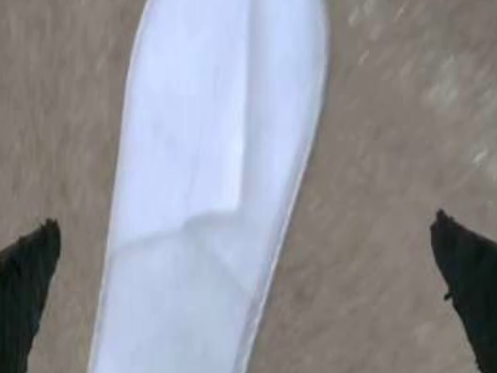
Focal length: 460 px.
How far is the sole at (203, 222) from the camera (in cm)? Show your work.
True size ≈ 10.1 cm
Endpoints: (111, 208), (285, 236)
Apparent size = √((285 - 111)² + (236 - 208)²) = 176 px
Depth = focal length × true size / apparent size = 460 × 10.1 / 176 = 26.4 cm
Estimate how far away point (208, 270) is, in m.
0.254
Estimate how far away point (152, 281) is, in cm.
26.0
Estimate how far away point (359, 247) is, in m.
0.245
